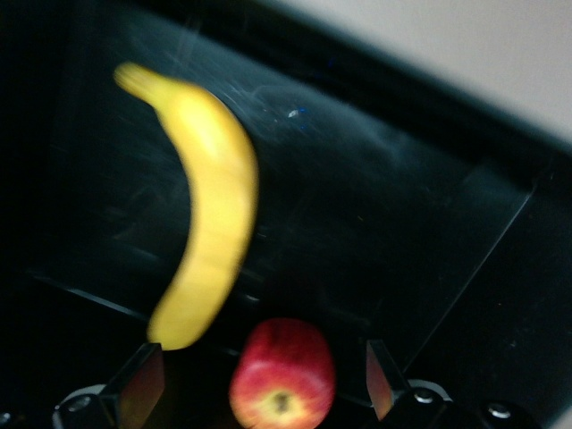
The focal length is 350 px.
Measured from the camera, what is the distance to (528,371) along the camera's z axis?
17.5 cm

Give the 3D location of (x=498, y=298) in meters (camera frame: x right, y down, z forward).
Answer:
(0.129, 0.049, 0.211)

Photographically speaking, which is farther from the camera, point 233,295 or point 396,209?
point 233,295

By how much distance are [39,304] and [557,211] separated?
1.129 feet

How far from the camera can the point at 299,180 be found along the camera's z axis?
0.749 ft

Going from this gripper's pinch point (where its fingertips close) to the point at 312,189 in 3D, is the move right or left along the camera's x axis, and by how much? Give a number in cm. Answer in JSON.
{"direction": "right", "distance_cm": 2.6}

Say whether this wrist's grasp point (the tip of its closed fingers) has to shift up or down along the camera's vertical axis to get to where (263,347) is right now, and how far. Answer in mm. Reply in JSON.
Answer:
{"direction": "down", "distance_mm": 21}

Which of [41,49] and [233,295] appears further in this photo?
[233,295]

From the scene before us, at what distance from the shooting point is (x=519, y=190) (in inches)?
8.69

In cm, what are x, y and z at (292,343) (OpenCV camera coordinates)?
(0.3, 8.2, 22.5)

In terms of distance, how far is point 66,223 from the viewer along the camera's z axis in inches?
9.78

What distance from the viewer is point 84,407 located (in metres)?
0.10

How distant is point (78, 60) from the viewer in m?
0.21

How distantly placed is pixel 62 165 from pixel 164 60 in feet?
0.33

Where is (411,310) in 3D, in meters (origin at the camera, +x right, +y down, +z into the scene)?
(0.091, 0.069, 0.257)

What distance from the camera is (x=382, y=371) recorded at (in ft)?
0.40

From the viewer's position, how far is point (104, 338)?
0.25 metres

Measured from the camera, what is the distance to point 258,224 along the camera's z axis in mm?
241

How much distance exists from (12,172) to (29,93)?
49 millimetres

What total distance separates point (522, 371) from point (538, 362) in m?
0.01

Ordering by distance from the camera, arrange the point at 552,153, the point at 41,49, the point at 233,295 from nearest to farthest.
the point at 552,153, the point at 41,49, the point at 233,295

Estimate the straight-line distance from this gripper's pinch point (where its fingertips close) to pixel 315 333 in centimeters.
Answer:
8.7

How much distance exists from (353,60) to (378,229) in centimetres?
10.8

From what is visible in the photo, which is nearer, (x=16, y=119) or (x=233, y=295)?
(x=16, y=119)

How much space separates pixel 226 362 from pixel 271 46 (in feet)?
0.75

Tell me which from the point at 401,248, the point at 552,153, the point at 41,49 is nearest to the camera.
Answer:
the point at 552,153

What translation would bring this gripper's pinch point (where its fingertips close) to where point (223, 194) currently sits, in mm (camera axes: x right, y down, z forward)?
(-26, -76, 31)
